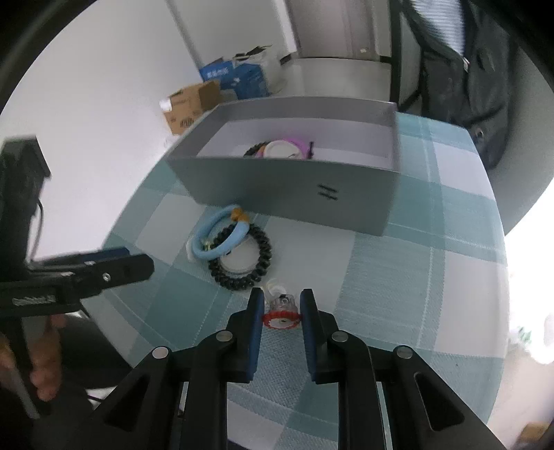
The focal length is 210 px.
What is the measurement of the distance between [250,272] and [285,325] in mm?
49

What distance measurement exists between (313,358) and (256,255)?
0.10m

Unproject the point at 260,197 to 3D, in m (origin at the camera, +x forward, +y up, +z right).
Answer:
(0.158, 0.032, -0.017)

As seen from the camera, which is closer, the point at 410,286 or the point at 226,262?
the point at 410,286

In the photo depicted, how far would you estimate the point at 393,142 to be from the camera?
131 mm

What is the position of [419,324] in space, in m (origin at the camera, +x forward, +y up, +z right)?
(0.108, -0.054, 0.087)

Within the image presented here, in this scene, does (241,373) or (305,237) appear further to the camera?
(305,237)

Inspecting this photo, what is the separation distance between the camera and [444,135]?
0.19 meters

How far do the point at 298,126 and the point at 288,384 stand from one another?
0.22m

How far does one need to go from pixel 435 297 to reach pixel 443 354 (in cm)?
4.0

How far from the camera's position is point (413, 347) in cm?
10.1

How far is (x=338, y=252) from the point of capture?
0.482 ft

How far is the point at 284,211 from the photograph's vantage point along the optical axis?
16.3 cm

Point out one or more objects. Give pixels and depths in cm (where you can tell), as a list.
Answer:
- grey box (277, 194): 14.7 cm
- light blue bangle (214, 255)
- black bead bracelet (239, 281)

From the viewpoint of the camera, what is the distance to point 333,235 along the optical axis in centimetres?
15.4

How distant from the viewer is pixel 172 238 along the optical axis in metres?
0.19

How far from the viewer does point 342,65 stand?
4.657 ft

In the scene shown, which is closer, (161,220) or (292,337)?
(292,337)
